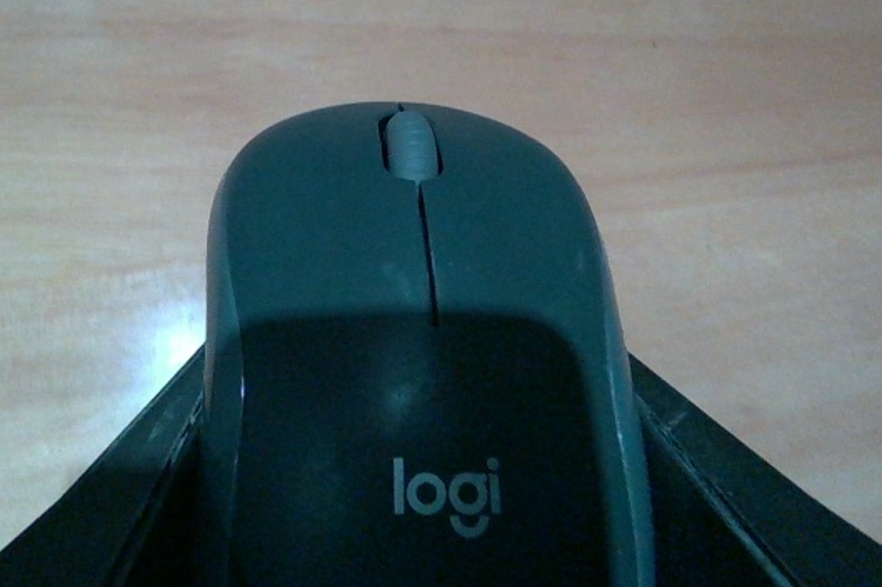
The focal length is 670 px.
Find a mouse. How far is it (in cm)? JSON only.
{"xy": [420, 432], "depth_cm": 7.0}
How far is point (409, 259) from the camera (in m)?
0.080
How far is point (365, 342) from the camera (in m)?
0.074
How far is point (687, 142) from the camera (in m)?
0.151
